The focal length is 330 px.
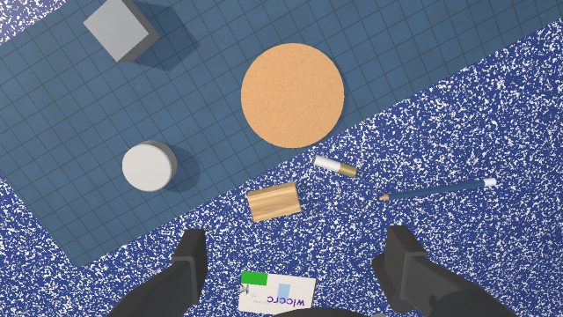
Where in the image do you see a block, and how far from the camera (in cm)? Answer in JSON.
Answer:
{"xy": [274, 202], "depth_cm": 33.7}

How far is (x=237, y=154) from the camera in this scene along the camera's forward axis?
1.108 feet

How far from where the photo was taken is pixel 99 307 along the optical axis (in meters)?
0.385

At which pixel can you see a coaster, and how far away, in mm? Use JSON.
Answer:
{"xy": [292, 95], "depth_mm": 319}

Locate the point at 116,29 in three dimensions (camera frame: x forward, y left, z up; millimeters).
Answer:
(277, 138, 108)

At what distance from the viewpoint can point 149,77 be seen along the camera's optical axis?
1.039ft

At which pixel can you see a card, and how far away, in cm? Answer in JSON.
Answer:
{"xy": [274, 292], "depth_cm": 38.2}

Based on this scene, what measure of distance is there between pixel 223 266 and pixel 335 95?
0.733 ft

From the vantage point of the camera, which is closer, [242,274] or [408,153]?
[408,153]

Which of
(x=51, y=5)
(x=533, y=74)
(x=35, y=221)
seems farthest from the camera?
(x=35, y=221)

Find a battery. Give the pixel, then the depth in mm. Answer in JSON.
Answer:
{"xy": [334, 165], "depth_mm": 332}

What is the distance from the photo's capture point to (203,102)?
0.323 meters

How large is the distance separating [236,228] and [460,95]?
267 mm

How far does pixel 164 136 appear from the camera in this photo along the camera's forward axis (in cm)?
33.2

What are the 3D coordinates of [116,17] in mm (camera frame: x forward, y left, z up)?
(274, 137, 117)

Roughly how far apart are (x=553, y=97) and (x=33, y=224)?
21.73 inches

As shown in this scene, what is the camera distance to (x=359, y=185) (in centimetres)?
34.9

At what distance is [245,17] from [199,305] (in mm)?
319

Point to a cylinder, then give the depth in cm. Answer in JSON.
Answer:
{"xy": [149, 165], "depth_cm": 31.9}

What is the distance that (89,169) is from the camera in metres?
0.340

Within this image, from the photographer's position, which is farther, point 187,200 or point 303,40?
point 187,200

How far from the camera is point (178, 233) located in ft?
1.186

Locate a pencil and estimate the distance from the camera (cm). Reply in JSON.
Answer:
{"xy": [439, 189], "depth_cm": 34.4}
